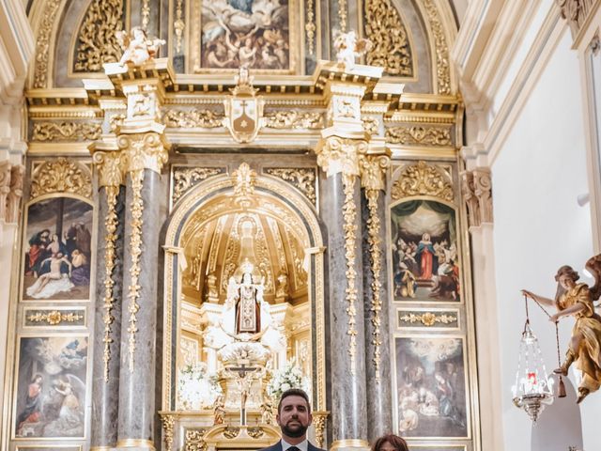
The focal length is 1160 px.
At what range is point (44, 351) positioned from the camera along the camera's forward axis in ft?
58.4

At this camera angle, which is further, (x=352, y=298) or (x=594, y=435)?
(x=352, y=298)

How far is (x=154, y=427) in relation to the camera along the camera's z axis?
17.3 meters

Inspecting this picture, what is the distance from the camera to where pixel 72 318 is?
17.9 meters

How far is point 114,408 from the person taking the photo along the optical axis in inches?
671

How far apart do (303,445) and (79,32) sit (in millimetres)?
13780

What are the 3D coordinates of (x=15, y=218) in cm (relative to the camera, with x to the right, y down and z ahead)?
(-449, -11, 1825)

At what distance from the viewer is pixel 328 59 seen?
1936cm

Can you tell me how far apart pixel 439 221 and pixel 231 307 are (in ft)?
12.1

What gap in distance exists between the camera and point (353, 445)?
16.8 metres

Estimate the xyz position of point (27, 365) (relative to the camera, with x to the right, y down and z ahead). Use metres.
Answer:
(-4.18, 2.14, 17.77)

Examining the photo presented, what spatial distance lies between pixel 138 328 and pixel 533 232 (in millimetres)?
5985

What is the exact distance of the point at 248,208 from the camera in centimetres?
1888

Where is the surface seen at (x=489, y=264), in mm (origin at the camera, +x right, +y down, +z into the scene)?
(2946, 607, 18031)

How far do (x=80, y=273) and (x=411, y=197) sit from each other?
5.45m

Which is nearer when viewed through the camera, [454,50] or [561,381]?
[561,381]

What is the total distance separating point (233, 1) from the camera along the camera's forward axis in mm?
19672

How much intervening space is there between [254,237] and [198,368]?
10.6 ft

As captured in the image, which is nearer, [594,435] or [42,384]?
[594,435]

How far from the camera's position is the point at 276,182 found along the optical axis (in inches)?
734

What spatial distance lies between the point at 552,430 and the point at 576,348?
3.08 m
